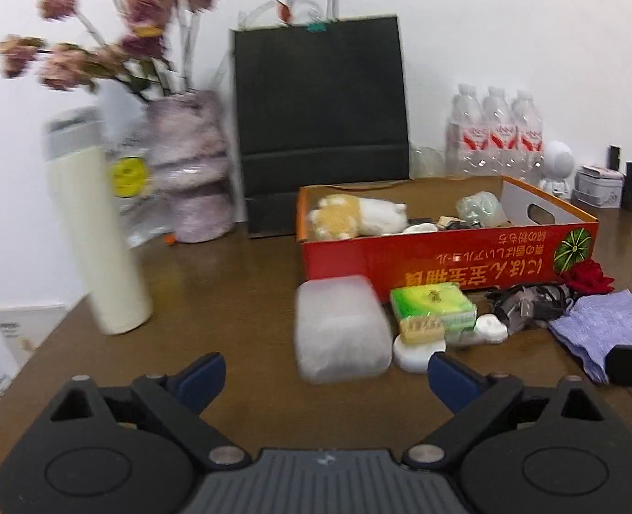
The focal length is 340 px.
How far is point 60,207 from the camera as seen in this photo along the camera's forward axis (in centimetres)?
25.4

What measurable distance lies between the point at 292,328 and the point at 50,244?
0.726m

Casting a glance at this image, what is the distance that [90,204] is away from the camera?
262 mm

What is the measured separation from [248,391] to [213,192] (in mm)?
372

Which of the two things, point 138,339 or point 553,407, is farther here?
point 138,339

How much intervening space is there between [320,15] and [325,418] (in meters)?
0.598

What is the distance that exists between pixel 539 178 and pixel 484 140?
16.5 centimetres

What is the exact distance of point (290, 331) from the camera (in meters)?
0.295

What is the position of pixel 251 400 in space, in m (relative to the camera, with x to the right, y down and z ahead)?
(-0.046, 0.101, 0.223)

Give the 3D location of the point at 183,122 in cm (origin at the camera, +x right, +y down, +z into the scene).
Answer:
(-19.6, -19.9, 45.0)

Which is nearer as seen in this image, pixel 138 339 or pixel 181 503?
pixel 181 503

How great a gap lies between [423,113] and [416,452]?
614 mm

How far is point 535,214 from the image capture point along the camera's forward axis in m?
0.410

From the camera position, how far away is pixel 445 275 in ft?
0.980

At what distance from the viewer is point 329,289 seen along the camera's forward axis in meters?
0.270

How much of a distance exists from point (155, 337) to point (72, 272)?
22.72 inches

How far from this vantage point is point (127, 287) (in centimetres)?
30.8

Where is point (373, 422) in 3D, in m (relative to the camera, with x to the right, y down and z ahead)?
(0.036, 0.104, 0.195)

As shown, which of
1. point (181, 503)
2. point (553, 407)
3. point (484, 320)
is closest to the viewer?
point (181, 503)

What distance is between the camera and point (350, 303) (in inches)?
9.70

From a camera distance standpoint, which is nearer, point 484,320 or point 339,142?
point 484,320

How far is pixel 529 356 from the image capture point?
221 mm

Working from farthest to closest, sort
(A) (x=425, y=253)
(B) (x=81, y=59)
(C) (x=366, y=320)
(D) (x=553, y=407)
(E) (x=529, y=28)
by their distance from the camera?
(E) (x=529, y=28)
(B) (x=81, y=59)
(A) (x=425, y=253)
(C) (x=366, y=320)
(D) (x=553, y=407)
